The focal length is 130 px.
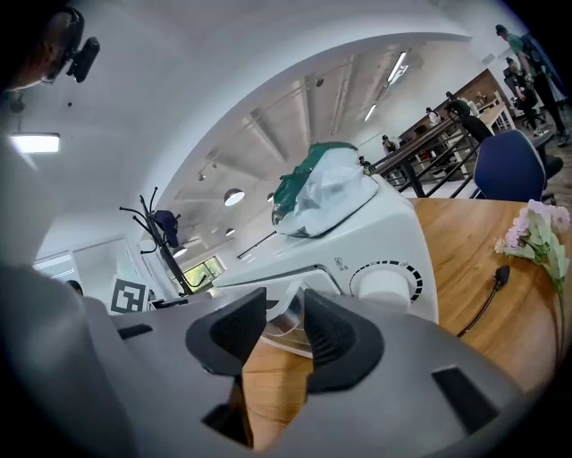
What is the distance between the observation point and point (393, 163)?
2.533 ft

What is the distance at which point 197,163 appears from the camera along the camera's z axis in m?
1.210

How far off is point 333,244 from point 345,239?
0.44 inches

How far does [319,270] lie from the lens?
4.36 inches

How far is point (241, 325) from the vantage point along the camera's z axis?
72mm

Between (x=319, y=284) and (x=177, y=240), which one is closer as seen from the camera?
(x=319, y=284)

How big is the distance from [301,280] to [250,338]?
6.2 centimetres

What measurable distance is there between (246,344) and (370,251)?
10.5 cm

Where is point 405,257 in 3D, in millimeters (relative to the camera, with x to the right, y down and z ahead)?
(66, 18, 61)

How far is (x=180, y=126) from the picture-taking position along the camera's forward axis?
1.017m

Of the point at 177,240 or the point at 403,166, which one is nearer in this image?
the point at 177,240

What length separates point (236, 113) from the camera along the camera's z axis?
965 mm

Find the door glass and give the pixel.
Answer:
[286, 326]

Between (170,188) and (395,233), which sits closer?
(395,233)

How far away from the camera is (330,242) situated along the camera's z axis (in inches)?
3.98

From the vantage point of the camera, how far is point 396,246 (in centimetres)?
6.3

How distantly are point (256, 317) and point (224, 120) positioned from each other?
1.442 metres

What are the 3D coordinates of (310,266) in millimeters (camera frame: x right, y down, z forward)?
(20, 35, 113)

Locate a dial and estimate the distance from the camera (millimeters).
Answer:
(385, 279), 81 millimeters
